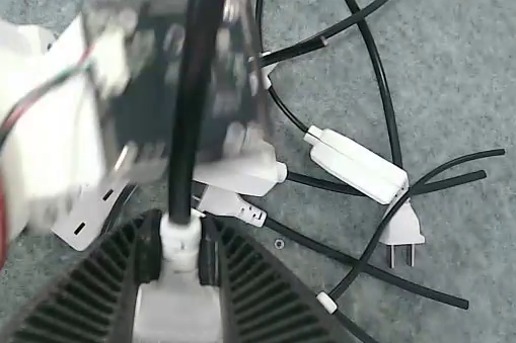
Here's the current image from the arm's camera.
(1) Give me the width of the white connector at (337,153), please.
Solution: roughly 22 mm
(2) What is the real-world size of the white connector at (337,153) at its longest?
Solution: roughly 59 mm
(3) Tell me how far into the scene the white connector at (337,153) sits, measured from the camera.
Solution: roughly 254 mm
